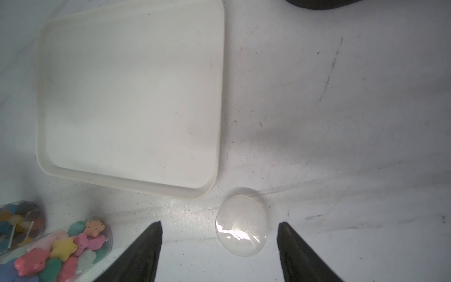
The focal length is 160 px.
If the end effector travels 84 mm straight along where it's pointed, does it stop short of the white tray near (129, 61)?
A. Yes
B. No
A
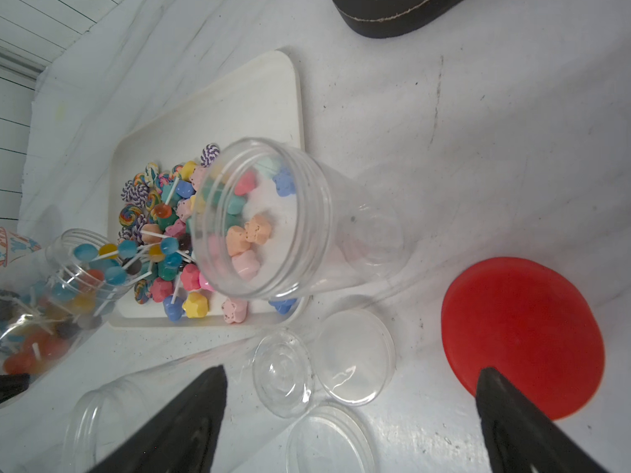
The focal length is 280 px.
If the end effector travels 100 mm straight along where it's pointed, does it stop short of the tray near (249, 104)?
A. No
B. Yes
B
